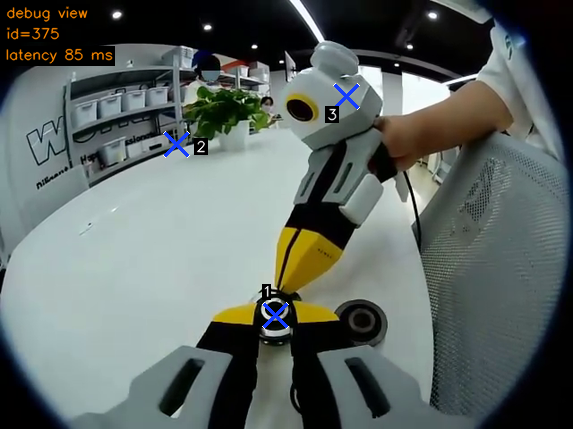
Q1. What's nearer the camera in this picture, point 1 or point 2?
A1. Point 1.

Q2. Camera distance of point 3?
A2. Approx. 10.4 cm.

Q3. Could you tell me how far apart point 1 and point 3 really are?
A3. Approx. 15.9 cm.

